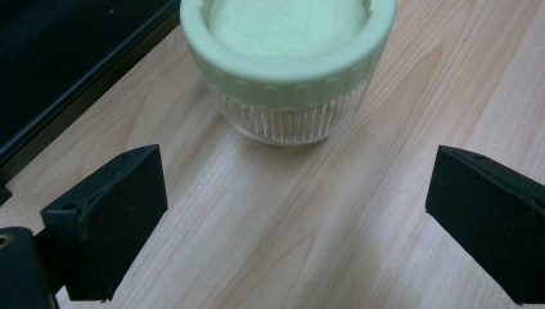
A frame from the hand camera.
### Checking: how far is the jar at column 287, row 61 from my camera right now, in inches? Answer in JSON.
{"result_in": 3.5}

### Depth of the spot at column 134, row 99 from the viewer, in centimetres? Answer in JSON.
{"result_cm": 18.0}

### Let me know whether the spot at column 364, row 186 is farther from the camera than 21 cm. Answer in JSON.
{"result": false}

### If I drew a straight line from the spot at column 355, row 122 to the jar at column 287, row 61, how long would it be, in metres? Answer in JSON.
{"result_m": 0.085}

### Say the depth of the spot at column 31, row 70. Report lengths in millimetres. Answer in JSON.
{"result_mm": 178}

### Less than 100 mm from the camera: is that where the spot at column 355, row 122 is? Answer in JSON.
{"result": false}

